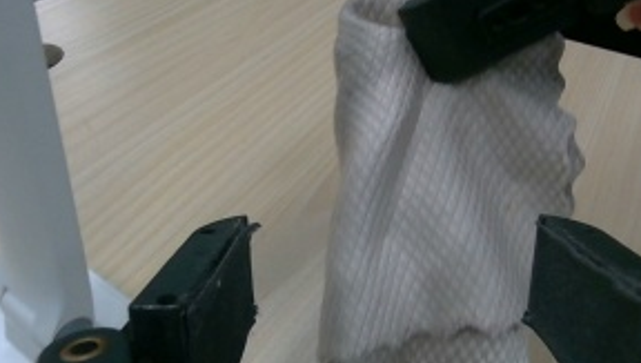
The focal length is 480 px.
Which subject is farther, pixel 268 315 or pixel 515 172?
pixel 268 315

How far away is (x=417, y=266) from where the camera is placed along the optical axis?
123 mm

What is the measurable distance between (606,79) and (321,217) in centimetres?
24.6

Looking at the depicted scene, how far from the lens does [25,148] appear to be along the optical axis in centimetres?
12.5

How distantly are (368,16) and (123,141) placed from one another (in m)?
0.208

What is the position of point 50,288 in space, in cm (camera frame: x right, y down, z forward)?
(-8.1, 3.2, 14.9)

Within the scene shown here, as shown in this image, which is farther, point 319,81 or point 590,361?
point 319,81

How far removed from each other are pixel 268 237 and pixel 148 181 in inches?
3.17

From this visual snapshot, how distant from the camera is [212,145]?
0.294 meters

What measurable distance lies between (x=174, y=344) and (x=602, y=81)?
0.366m

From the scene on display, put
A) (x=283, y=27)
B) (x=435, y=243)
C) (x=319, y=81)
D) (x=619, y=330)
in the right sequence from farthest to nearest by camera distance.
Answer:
(x=283, y=27)
(x=319, y=81)
(x=435, y=243)
(x=619, y=330)

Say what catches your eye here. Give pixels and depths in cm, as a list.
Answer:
- cloth (439,214): 12.2 cm

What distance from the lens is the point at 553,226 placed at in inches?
3.51

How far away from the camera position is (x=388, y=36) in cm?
13.4

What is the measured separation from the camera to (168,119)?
1.034 ft

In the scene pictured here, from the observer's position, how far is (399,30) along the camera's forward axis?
134 millimetres

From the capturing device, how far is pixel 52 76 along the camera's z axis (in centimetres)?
35.5

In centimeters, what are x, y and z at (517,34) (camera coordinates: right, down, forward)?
(5.0, -3.7, 12.1)
